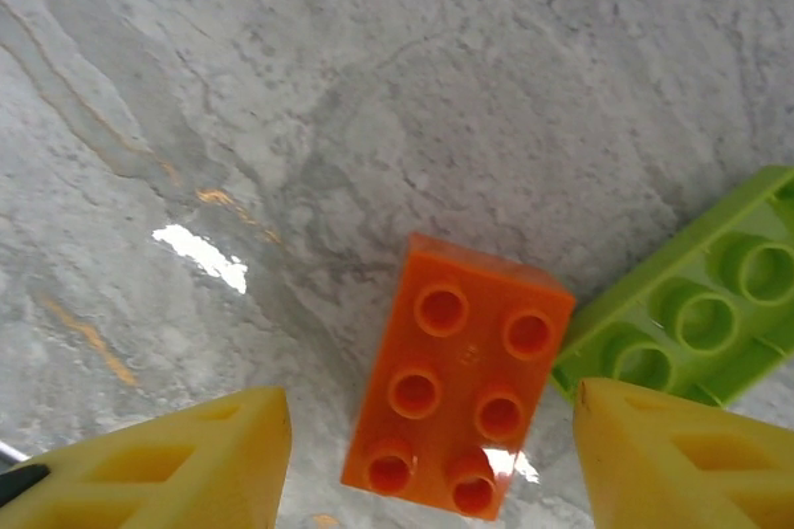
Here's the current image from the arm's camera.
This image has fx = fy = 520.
In a mirror-image copy of the picture, is the oblong orange brick seen at [464, 377] farther left than the oblong green brick seen at [709, 317]?
no
Suppose the camera faces due south. Is the oblong orange brick seen at [464, 377] on the west or east side of the oblong green brick seen at [709, 317]?
east
